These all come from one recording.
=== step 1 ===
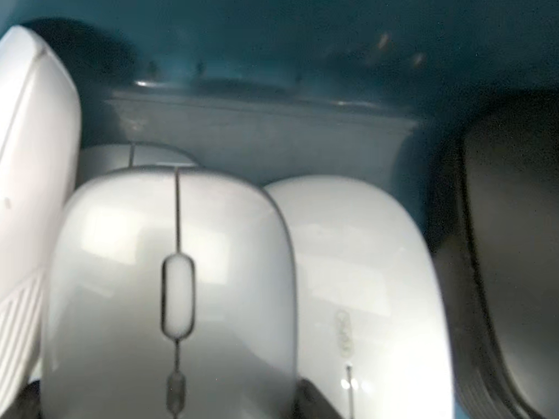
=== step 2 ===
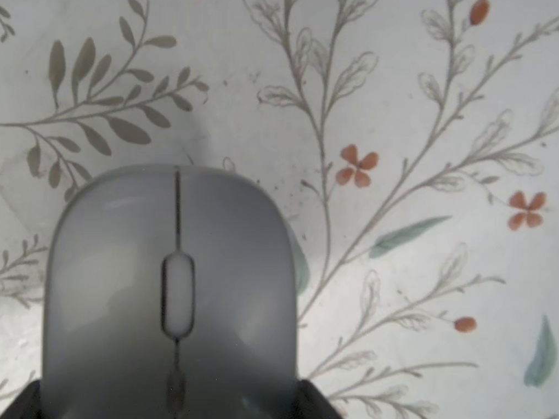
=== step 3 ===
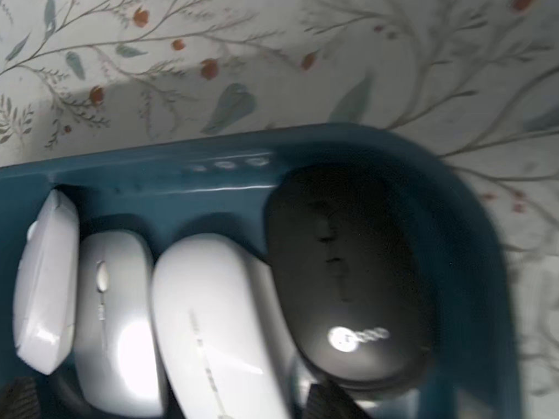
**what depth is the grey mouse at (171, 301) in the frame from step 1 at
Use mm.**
approximately 73 mm

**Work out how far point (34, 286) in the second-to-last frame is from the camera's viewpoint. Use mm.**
approximately 106 mm

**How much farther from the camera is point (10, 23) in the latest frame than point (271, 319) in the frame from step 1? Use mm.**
140 mm

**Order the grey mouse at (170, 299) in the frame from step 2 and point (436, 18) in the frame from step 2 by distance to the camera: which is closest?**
the grey mouse at (170, 299) in the frame from step 2

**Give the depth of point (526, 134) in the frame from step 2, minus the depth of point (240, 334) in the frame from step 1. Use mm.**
77 mm

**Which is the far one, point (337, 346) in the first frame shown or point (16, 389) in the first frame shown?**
point (337, 346) in the first frame shown

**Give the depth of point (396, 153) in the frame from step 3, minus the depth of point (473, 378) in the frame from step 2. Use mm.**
-33 mm

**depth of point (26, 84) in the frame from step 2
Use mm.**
approximately 96 mm

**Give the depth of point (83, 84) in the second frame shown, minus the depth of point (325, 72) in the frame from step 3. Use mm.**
-98 mm

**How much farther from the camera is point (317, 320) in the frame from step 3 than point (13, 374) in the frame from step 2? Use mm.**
69 mm

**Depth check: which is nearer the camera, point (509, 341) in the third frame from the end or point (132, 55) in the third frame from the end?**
point (132, 55) in the third frame from the end

